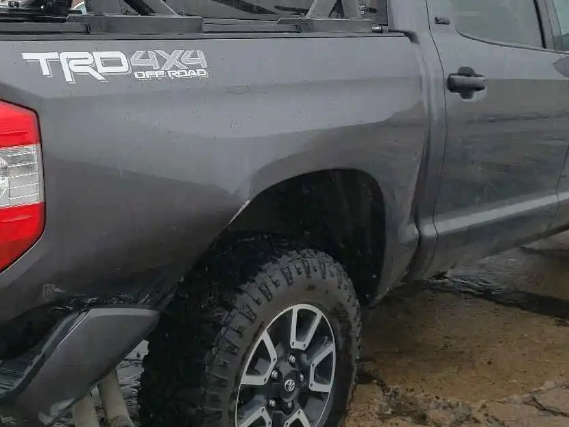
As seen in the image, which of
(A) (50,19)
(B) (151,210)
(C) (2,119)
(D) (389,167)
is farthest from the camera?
(A) (50,19)

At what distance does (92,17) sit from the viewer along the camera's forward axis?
2113 millimetres

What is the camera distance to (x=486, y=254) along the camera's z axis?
12.1 ft

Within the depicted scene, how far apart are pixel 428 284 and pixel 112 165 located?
3429 millimetres

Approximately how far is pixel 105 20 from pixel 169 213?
53 centimetres

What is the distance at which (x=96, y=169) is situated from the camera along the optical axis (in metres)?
1.93

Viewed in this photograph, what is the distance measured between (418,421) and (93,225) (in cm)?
186

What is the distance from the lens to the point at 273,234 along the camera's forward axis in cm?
272

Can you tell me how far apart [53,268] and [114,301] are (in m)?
0.25

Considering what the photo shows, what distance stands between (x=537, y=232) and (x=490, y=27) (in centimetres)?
102

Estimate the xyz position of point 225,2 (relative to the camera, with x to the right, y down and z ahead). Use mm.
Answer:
(-257, -922, 3566)

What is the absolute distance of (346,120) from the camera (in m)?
2.66

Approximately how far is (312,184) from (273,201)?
159 millimetres

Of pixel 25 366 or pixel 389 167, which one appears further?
pixel 389 167

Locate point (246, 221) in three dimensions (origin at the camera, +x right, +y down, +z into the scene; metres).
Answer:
(-0.13, 0.02, 2.84)

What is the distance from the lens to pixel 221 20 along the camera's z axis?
3.12 m

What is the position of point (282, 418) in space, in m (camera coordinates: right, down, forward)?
(-0.01, 0.63, 2.62)

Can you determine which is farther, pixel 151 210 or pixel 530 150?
pixel 530 150

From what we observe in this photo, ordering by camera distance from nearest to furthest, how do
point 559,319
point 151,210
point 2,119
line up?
point 2,119 → point 151,210 → point 559,319

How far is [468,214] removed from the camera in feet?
11.3

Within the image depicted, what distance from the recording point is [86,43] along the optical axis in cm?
196

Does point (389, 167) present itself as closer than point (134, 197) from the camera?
No

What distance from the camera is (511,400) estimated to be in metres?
3.60
